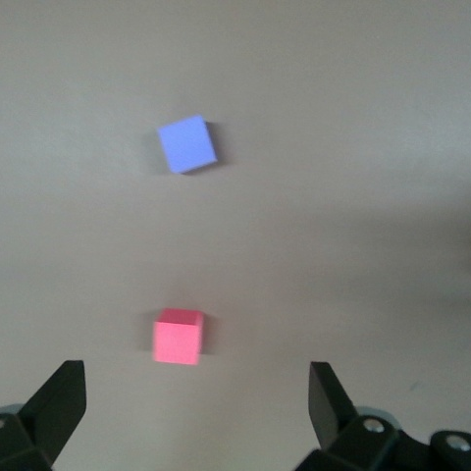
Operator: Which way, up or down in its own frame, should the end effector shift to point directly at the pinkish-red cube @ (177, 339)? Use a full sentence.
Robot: For pointing at the pinkish-red cube @ (177, 339), the required vertical shift in the gripper's own frame is down.
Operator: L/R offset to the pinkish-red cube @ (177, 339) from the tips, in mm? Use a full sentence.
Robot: The sideways correction needed to align the end effector with the pinkish-red cube @ (177, 339) is 54 mm to the left.
